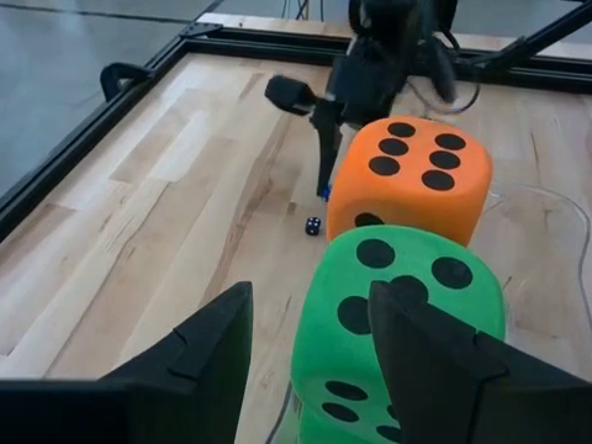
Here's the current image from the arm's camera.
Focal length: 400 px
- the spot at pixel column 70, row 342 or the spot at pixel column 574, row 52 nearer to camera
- the spot at pixel column 70, row 342
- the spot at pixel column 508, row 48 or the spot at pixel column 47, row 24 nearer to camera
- the spot at pixel column 508, row 48
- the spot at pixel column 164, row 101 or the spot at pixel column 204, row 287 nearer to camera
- the spot at pixel column 204, row 287
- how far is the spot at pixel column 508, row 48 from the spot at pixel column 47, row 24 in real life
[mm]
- 3861 millimeters
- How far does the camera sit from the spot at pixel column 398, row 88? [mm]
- 375 millimeters
